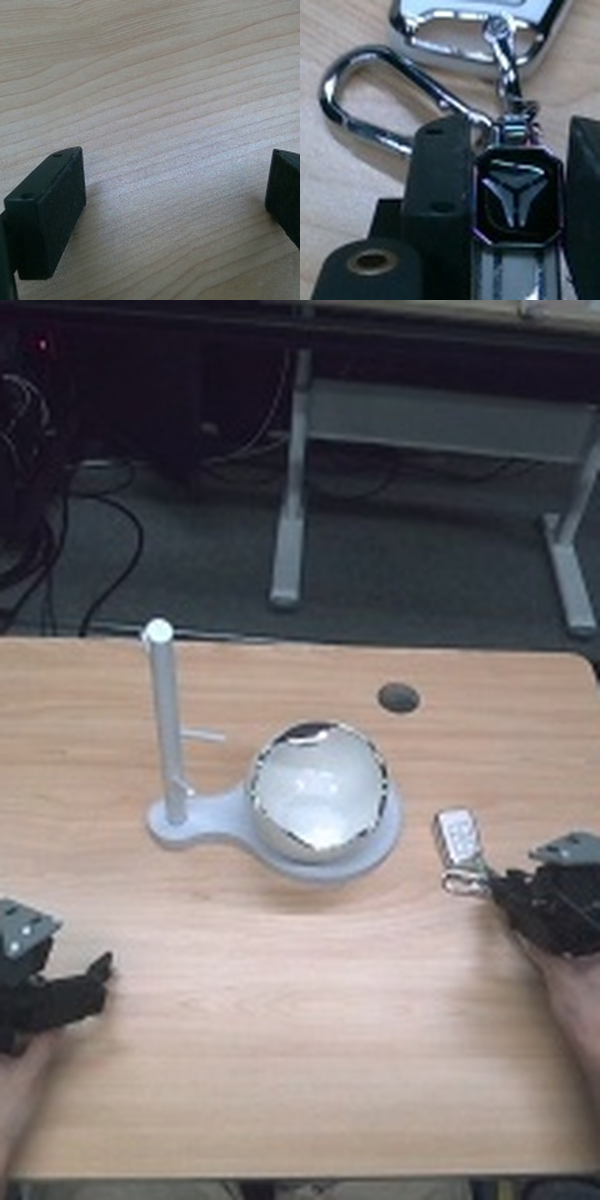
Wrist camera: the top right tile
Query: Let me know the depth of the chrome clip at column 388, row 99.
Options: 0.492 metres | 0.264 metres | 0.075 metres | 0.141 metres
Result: 0.141 metres
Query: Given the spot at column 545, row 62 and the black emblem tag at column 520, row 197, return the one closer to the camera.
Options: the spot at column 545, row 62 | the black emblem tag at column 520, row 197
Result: the black emblem tag at column 520, row 197
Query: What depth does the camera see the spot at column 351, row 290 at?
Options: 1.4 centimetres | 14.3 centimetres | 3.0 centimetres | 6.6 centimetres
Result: 6.6 centimetres
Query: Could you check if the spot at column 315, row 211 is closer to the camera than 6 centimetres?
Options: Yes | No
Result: No
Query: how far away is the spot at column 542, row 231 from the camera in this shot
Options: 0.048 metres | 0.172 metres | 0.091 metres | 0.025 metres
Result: 0.091 metres
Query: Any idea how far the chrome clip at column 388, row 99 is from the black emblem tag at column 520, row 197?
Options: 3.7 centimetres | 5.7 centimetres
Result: 5.7 centimetres
